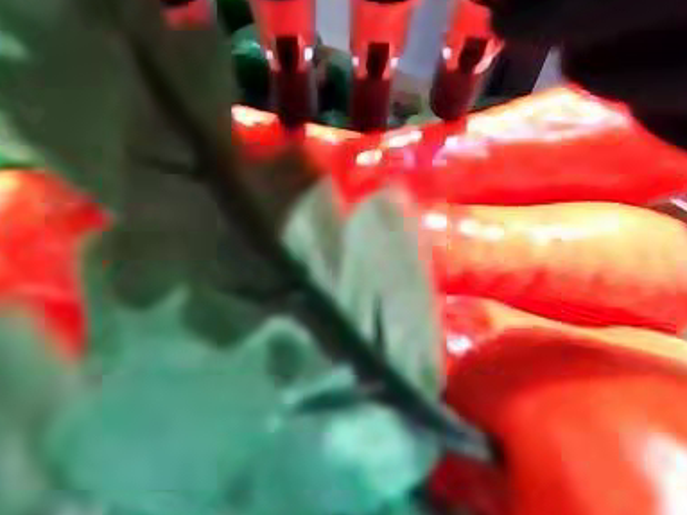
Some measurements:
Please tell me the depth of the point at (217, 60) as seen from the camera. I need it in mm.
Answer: About 90 mm
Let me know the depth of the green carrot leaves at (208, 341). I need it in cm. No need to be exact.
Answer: About 8 cm
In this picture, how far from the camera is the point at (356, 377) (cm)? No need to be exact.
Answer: About 7 cm
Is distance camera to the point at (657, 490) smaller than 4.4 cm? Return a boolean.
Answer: False
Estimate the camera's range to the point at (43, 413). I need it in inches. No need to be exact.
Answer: About 3 in
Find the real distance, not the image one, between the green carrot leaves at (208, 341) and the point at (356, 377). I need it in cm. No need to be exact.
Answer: About 2 cm
